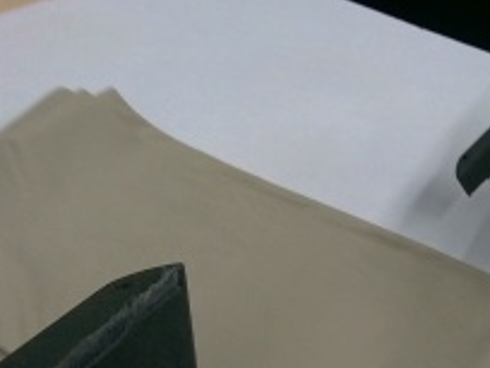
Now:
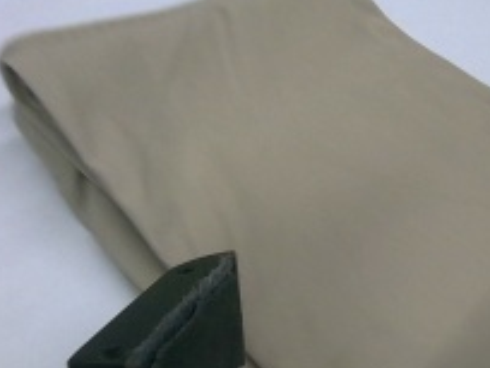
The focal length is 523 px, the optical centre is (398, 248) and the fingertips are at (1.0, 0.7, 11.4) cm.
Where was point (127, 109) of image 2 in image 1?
out of view
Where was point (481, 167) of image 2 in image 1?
[223, 225]
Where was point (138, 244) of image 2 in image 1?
out of view
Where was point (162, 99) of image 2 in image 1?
out of view
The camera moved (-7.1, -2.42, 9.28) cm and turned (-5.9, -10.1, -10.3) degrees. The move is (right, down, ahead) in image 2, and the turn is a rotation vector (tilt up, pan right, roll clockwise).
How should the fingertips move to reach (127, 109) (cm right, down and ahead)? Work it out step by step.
Same point in image 1: out of view, so can't triangulate
Depth by eye ≈ 18.3 cm
Right of the camera = (x - centre x) * depth / focal length = (127 - 398) * 18.3 / 523 = -9.5 cm
Down from the camera = (y - centre y) * depth / focal length = (109 - 248) * 18.3 / 523 = -4.9 cm
From the fingertips = (right, down, depth) - fingertips = (-9.5, -4.9, 18.3) - (1.0, 0.7, 11.4) = (-10.5, -5.6, 6.9) cm
Between the fingers? no
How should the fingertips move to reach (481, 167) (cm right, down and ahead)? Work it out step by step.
Same point in image 1: (223, 225)
Lens distortion: small
Corrected for the turn = (223, 225) rotated by (5.9, 10.1, 10.3) degrees = (330, 151)
Parallax in x = 330 - 481 = -151 px
Pixels from centre = 330 - 398 = -68 px
Depth = (focal length * move right - pixels from centre * move ahead) / parallax = (523 * (-7.1) - (-68) * 9.28) / (-151) = (-3713.3 - (-631.04)) / (-151) = -3082.26 / (-151) = 20.4 cm
Right of the camera = (x - centre x) * depth / focal length = (481 - 398) * 20.4 / 523 = 3.2 cm
Down from the camera = (y - centre y) * depth / focal length = (167 - 248) * 20.4 / 523 = -3.2 cm
From the fingertips = (right, down, depth) - fingertips = (3.2, -3.2, 20.4) - (1.0, 0.7, 11.4) = (2.2, -3.9, 9.0) cm
Between the fingers? no
